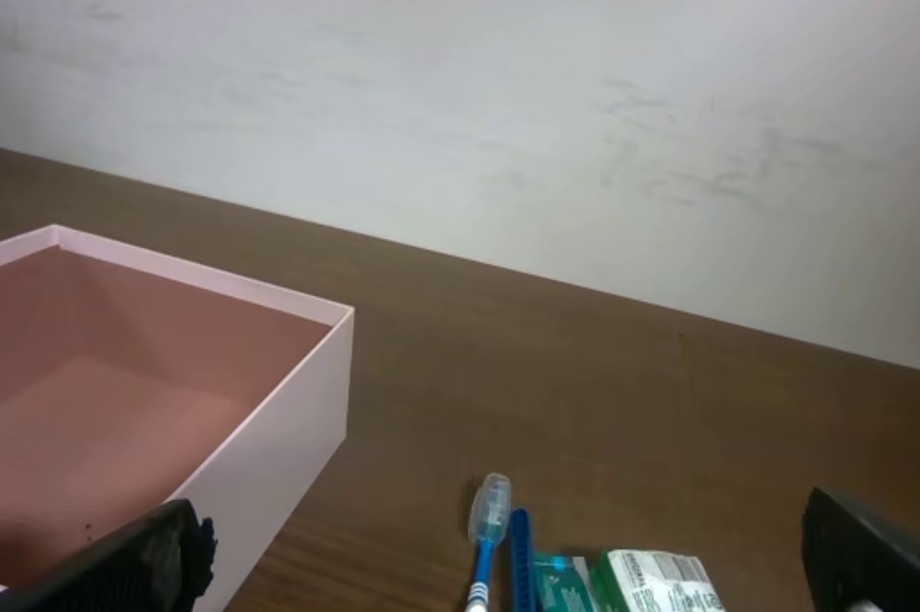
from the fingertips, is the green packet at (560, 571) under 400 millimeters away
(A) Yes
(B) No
(A)

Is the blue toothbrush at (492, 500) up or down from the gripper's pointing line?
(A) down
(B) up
(A)

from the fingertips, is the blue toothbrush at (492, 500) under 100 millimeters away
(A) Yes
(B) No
(B)

